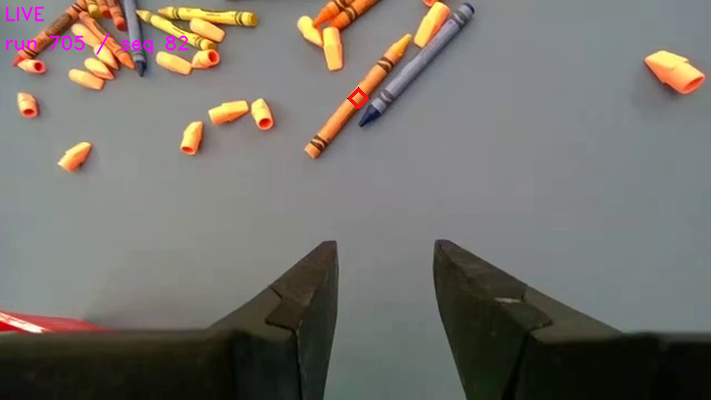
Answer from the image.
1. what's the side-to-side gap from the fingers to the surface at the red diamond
8 millimetres to the left
